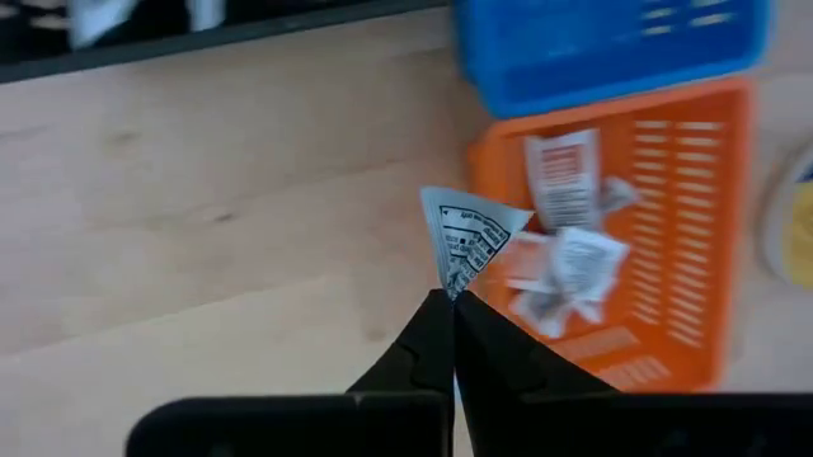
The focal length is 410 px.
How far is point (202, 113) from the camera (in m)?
0.175
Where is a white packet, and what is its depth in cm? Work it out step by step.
Position in the image: (473, 222)
Edge pixels: (422, 189), (493, 257)
Size in the image = √((493 − 422)² + (257 − 189)²) = 98 px
True size ≈ 3.0 cm
Depth = focal length × true size / size in the image = 410 × 3.0 / 98 = 12.6 cm
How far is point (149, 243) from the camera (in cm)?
18.6
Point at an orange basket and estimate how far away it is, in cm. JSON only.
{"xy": [673, 132], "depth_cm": 19.3}
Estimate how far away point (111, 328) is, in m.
0.194
